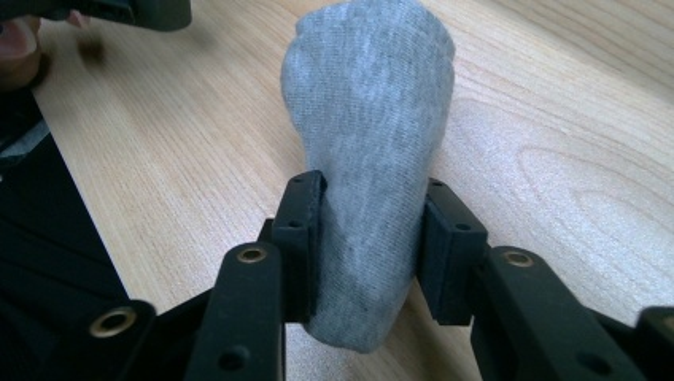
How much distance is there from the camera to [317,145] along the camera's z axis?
9.4 cm

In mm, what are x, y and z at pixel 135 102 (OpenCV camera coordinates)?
(-98, -44, 169)

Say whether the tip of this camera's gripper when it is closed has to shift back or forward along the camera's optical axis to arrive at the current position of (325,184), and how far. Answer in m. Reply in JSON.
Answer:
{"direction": "back", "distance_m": 0.017}

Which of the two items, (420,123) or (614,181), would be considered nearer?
(420,123)

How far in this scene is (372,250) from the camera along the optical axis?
0.08 meters

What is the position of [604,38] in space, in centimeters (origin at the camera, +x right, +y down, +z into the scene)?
(9.4, -5.4, 12.0)

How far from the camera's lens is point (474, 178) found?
0.11 metres

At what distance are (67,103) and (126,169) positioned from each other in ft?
0.21

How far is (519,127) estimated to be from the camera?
0.381ft

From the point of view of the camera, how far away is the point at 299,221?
0.07 metres

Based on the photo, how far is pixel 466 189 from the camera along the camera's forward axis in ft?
0.37

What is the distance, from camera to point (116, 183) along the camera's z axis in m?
0.15

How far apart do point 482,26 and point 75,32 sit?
224 millimetres

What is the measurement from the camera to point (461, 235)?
0.07 meters

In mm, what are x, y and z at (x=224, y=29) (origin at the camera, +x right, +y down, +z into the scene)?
(-56, -82, 173)

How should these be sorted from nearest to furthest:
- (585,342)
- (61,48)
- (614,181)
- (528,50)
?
(585,342), (614,181), (528,50), (61,48)

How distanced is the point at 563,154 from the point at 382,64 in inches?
2.81

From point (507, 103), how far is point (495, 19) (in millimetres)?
39

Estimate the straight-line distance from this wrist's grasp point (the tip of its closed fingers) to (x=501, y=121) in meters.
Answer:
0.06

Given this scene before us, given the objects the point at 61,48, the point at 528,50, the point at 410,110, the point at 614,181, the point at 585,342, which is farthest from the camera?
the point at 61,48

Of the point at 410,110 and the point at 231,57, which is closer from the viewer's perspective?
the point at 410,110

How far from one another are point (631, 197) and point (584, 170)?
0.01 meters

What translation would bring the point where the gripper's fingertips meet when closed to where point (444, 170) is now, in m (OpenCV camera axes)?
(0.028, -0.015, 0.005)

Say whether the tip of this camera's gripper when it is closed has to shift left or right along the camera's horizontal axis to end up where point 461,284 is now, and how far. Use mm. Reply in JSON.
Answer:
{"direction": "right", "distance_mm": 18}

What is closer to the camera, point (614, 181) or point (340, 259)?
point (340, 259)

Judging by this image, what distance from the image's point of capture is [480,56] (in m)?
0.13

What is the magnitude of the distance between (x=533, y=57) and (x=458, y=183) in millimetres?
56
